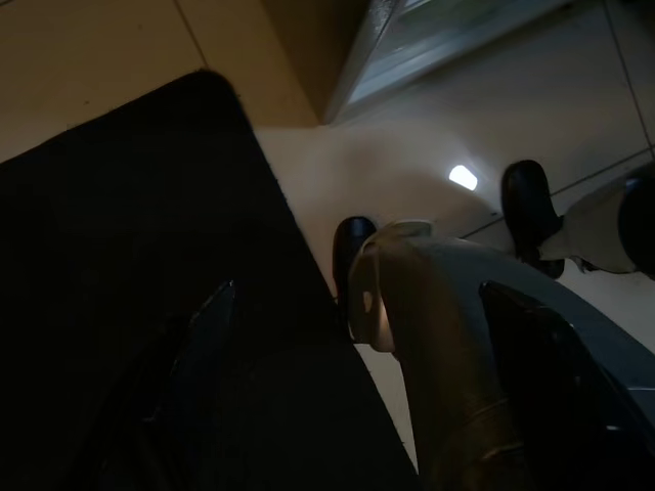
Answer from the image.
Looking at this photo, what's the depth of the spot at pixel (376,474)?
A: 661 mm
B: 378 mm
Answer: A: 661 mm
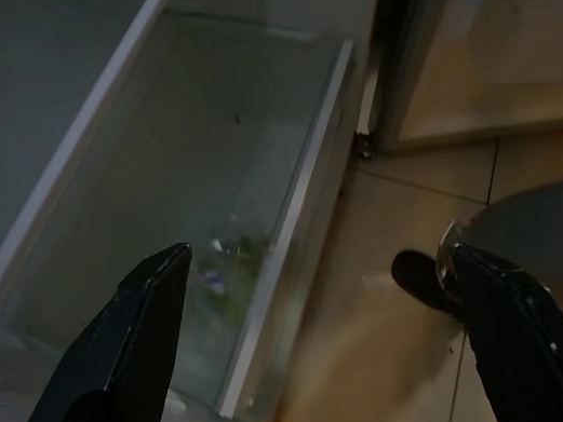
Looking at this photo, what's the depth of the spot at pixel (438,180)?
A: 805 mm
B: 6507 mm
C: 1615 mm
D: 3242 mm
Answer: A: 805 mm
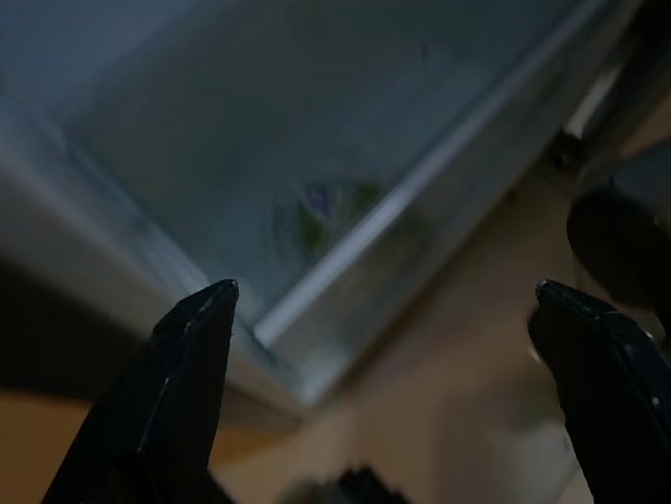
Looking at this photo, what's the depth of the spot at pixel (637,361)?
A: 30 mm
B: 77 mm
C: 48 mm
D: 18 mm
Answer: B: 77 mm
